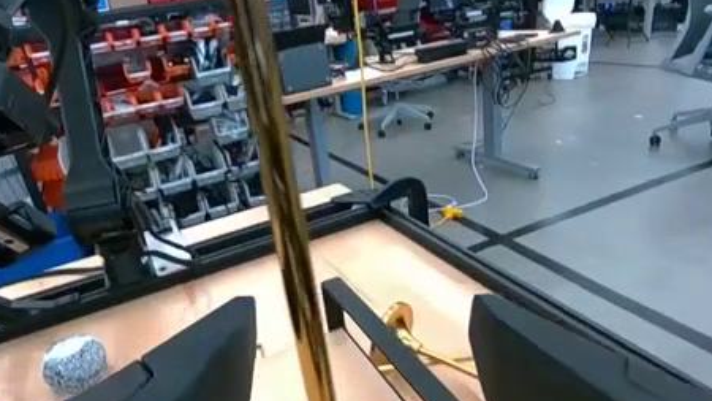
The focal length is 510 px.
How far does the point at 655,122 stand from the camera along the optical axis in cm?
364.5

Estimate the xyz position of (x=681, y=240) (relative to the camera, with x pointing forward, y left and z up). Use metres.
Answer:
(2.247, -1.353, -0.170)

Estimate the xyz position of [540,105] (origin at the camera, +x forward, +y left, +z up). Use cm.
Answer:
(437.9, -149.5, 77.0)

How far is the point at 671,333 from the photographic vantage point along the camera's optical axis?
1720mm

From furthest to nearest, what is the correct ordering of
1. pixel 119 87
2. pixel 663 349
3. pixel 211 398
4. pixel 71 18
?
pixel 119 87 → pixel 663 349 → pixel 71 18 → pixel 211 398

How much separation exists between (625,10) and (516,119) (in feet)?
8.86

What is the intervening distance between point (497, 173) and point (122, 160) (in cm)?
213.3

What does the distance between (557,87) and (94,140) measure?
4.84 m

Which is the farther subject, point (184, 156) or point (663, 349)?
point (184, 156)

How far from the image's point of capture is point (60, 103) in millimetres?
581

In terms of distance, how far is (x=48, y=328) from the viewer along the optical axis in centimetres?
59.9

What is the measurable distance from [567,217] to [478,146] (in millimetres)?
985

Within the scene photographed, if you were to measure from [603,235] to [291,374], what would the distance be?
220.9 cm

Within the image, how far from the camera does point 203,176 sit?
2252mm

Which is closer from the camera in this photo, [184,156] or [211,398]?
[211,398]

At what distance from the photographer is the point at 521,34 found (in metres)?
2.96

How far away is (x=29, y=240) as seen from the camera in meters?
0.35

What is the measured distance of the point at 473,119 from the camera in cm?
423.0

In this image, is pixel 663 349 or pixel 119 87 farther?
pixel 119 87

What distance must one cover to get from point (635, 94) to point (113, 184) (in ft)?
15.07

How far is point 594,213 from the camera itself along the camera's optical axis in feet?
8.41

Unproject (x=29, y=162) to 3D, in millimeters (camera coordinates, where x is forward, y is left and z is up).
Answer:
(2294, 1542, 181)

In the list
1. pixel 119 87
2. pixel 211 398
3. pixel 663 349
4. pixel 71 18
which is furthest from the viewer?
pixel 119 87
